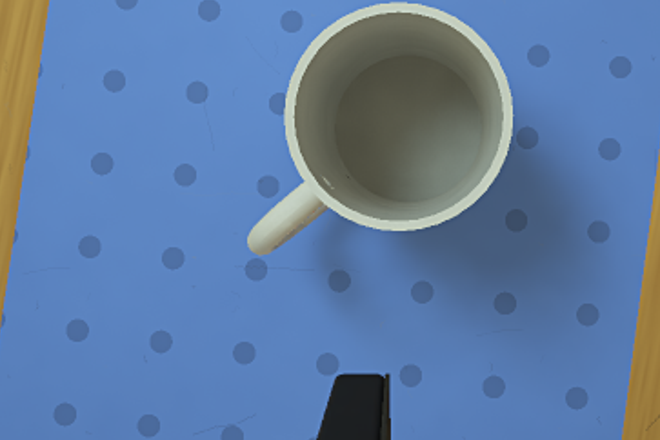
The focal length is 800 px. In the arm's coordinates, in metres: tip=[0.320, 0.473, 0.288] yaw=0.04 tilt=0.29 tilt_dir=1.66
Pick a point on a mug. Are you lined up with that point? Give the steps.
Mug: pixel (391, 122)
Where the gripper would land: (488, 248)
Offset right in the picture ~ -0.043 m
Offset up in the picture ~ 0.057 m
Picture right, in the arm's axes = (cos(yaw), sin(yaw)) = (cos(0.04), sin(0.04)) = (0.999, 0.040)
Picture up, in the arm's axes = (-sin(yaw), cos(yaw)) = (-0.040, 0.999)
Move = offset right * picture right + offset up * picture up = -0.043 * (0.999, 0.040) + 0.057 * (-0.040, 0.999) = (-0.045, 0.055) m
Target = tip + move = (0.320, 0.473) + (-0.045, 0.055) = (0.275, 0.528) m
Length of the move = sqrt((-0.045)**2 + 0.055**2) = 0.071 m
Lined up (within 0.02 m)? 0.071 >= 0.02, so no
